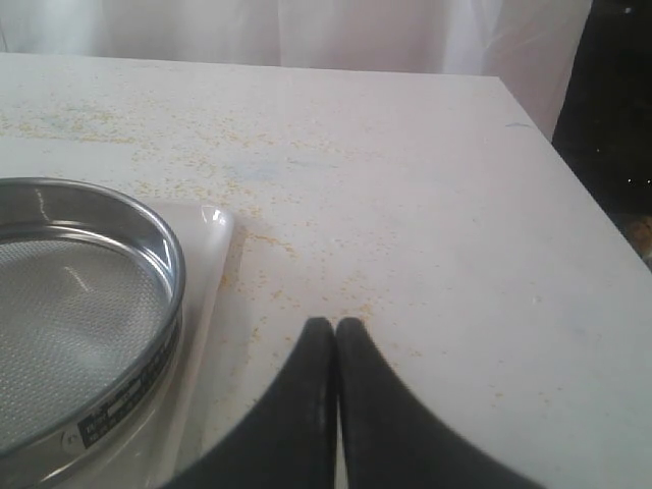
**Question:** Please report the distance between the lens and the surface at x=479, y=316. Answer in inches.
**Answer:** ~13.3 inches.

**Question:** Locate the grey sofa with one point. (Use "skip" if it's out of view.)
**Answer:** skip

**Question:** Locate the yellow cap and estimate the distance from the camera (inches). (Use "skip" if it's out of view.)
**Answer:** skip

**Question:** Need to know how much deeper the surface at x=252, y=199 is than the surface at x=384, y=400. Answer in inches.
**Answer:** ~14.0 inches.

**Question:** At which pixel can you see the tray, and how far away, in inches? (Use "skip" if it's out of view.)
**Answer:** x=206, y=267, 14.1 inches

